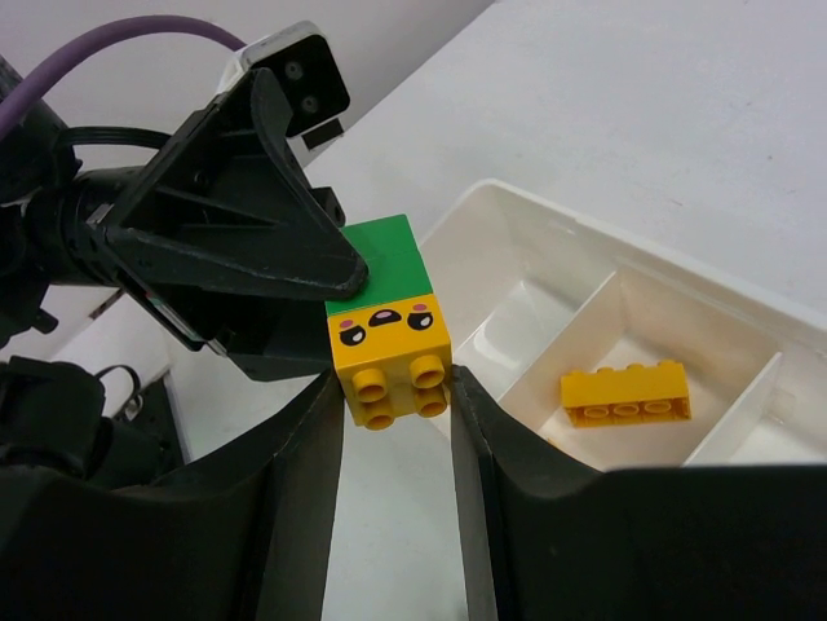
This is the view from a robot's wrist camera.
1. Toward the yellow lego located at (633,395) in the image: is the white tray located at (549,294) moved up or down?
Down
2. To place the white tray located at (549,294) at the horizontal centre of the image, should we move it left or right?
Left
